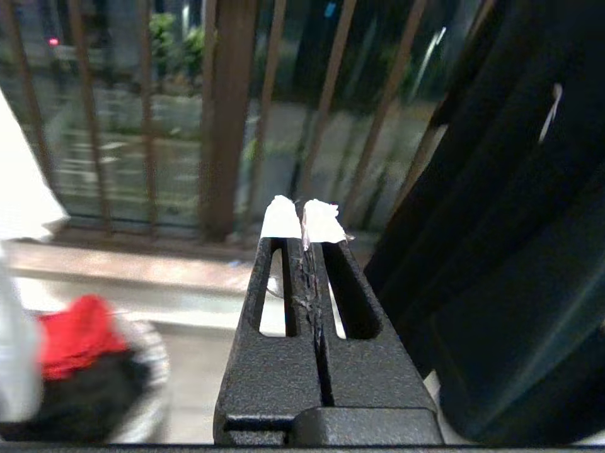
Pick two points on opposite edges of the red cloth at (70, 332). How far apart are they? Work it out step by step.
True span ≈ 12.5 cm
Edge pixels: (61, 312), (87, 366)
Apparent span = √((87 − 61)² + (366 − 312)²) = 60 px
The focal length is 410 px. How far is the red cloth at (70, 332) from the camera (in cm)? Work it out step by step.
Depth = focal length × true span / apparent span = 410 × 12.5 / 60 = 85.4 cm
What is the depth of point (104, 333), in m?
0.847
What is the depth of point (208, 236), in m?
1.104
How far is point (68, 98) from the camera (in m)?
0.890
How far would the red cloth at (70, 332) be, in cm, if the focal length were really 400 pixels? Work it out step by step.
Depth = focal length × true span / apparent span = 400 × 12.5 / 60 = 83.3 cm
